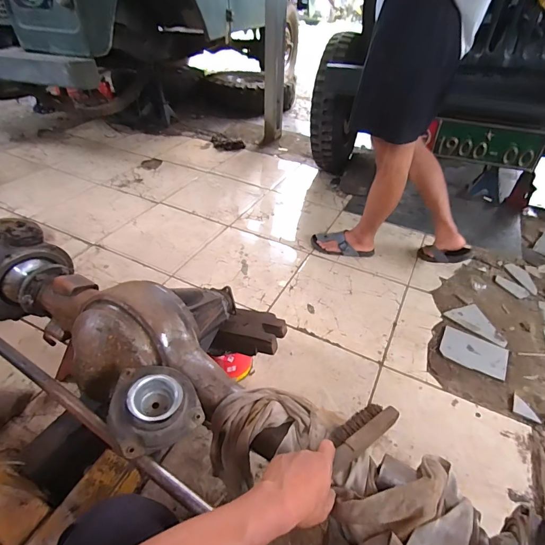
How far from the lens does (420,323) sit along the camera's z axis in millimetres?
1172

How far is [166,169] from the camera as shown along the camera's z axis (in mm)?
1859

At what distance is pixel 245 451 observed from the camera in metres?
0.552

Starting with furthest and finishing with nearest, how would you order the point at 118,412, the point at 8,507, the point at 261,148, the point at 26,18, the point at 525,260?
the point at 261,148 → the point at 525,260 → the point at 26,18 → the point at 8,507 → the point at 118,412

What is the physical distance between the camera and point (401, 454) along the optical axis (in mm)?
844

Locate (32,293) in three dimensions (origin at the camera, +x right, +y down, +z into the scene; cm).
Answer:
(-51.6, 4.6, 75.3)

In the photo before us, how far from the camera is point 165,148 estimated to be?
2.013 meters

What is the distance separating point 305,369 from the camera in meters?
1.020

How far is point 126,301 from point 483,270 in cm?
132.0

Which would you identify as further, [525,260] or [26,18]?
[525,260]

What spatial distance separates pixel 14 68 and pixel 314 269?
1.399m

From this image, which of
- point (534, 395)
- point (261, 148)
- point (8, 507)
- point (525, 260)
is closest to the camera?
point (8, 507)

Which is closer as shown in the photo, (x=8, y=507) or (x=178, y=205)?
(x=8, y=507)

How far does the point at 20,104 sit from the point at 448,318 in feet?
8.600

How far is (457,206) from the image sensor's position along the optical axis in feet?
5.894

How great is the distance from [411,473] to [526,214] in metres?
1.686

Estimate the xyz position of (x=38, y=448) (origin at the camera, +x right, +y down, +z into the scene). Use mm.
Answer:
(-441, 332, 659)

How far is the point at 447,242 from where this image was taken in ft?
4.083

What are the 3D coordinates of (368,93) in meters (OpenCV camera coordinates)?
(0.267, -0.499, 0.976)

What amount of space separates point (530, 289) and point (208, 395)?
4.277 ft

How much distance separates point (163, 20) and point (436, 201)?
172.9cm

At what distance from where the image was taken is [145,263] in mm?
1338

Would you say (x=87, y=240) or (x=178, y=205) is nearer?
(x=87, y=240)
